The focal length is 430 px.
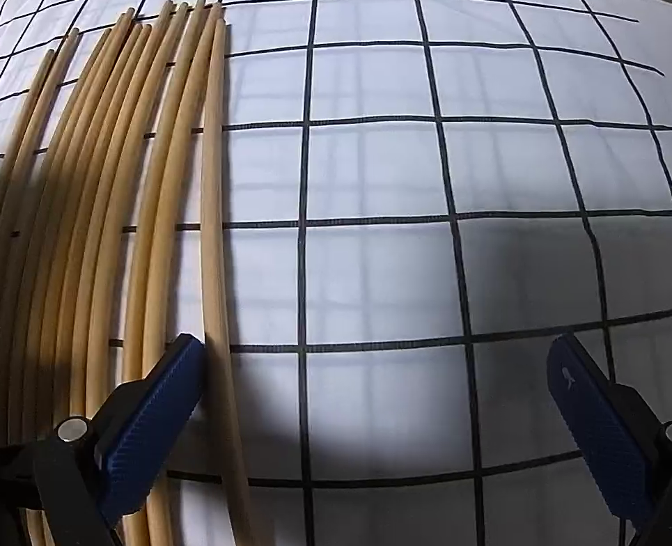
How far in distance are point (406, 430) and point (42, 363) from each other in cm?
11.8

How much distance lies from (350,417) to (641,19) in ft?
0.81

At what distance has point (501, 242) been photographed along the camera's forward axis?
0.13 m

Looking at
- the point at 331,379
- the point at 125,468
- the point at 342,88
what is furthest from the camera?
the point at 342,88

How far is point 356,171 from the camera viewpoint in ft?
0.45

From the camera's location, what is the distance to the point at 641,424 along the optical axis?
0.06 m

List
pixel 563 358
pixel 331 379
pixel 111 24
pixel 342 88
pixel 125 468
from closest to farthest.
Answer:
1. pixel 125 468
2. pixel 563 358
3. pixel 331 379
4. pixel 342 88
5. pixel 111 24

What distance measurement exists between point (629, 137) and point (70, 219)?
0.22 m

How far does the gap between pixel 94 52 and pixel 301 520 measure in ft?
0.69

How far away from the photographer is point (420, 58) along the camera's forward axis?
0.15 meters

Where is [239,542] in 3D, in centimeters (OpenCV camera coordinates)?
(-2.8, 7.5, 10.0)

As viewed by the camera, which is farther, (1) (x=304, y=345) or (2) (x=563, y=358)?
(1) (x=304, y=345)

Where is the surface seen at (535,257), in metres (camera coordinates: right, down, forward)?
(0.062, -0.004, 0.123)

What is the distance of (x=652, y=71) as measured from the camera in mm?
145

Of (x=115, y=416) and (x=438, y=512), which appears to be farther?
(x=438, y=512)

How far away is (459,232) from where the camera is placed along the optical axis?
12.8 cm

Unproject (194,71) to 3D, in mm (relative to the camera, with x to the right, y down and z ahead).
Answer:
(-59, -80, 153)

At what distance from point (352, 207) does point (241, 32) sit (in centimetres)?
10.0

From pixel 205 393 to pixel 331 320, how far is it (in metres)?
0.04

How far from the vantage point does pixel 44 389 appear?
114 mm

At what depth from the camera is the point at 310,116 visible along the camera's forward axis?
0.475 ft

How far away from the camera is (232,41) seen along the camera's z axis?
0.527ft
